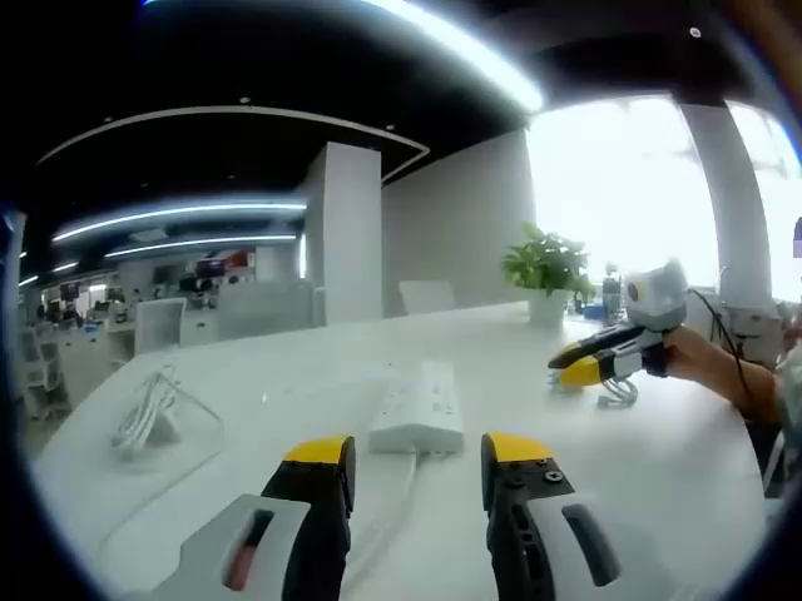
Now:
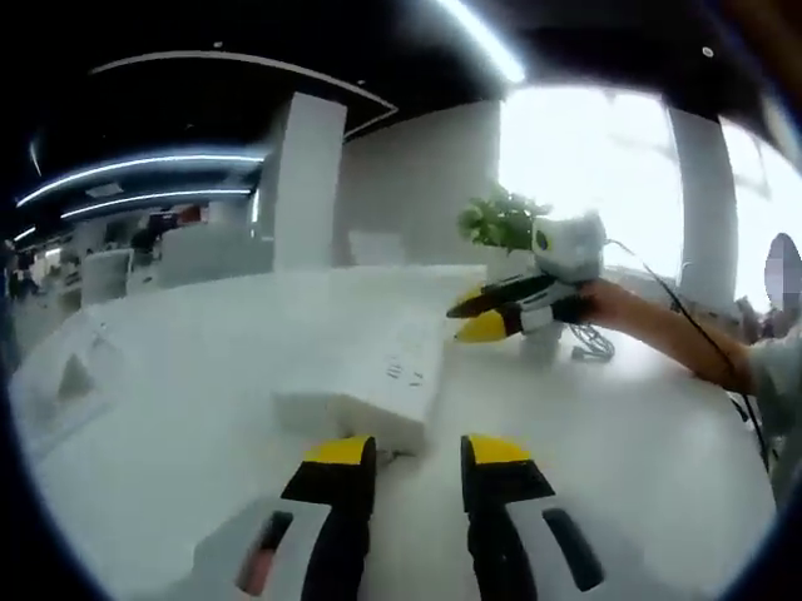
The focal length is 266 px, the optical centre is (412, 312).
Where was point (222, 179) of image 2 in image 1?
[267, 226]
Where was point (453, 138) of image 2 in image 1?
[486, 174]
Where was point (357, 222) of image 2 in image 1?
[403, 266]
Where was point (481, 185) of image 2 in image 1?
[517, 219]
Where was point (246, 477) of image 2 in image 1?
hidden
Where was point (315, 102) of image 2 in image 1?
[348, 150]
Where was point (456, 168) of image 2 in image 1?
[493, 204]
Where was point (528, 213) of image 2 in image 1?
[563, 250]
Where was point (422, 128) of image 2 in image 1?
[456, 166]
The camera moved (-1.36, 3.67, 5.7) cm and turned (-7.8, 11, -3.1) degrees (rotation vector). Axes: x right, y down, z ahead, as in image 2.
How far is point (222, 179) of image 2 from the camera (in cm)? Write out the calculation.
In image 1: (267, 226)
Lens distortion: too large to triangulate
Depth ≈ 280.3 cm
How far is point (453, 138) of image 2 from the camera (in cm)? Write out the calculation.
In image 1: (486, 174)
Lens distortion: too large to triangulate
Depth ≈ 224.3 cm
